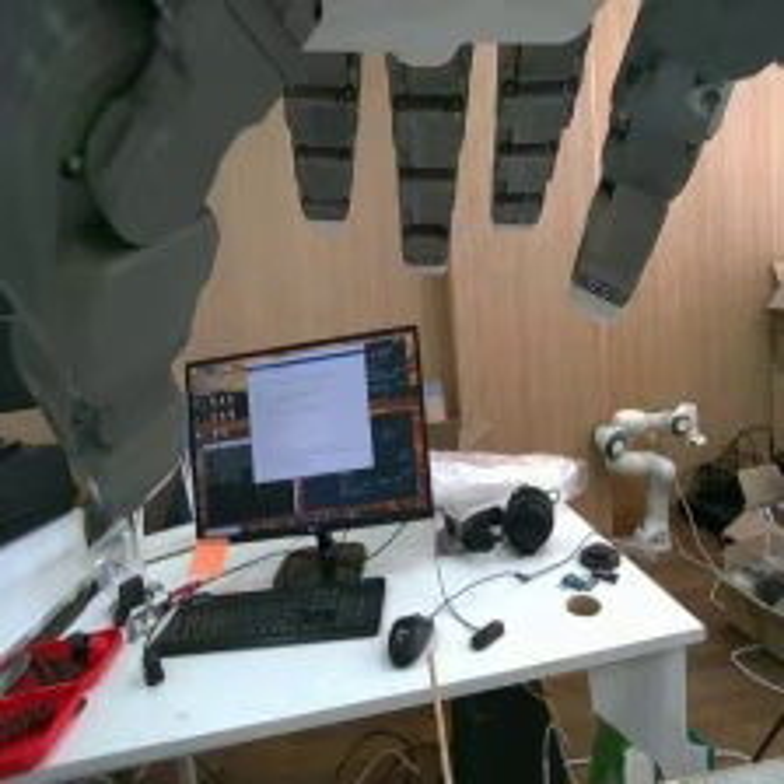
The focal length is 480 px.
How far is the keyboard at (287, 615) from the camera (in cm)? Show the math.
Real size ≈ 42.1 cm
Opposite edges: (167, 628), (380, 606)
Size in pixels = √((380 − 167)² + (628 − 606)²) = 214 px
Depth = focal length × real size ÷ size in pixels = 480 × 42.1 ÷ 214 = 94.4 cm
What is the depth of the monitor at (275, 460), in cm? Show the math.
Real size ≈ 52.4 cm
Opposite edges: (195, 468), (425, 448)
Size in pixels = √((425 − 195)² + (468 − 448)²) = 231 px
Depth = focal length × real size ÷ size in pixels = 480 × 52.4 ÷ 231 = 108.9 cm
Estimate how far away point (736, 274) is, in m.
2.69
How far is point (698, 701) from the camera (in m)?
1.67
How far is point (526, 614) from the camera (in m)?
0.84
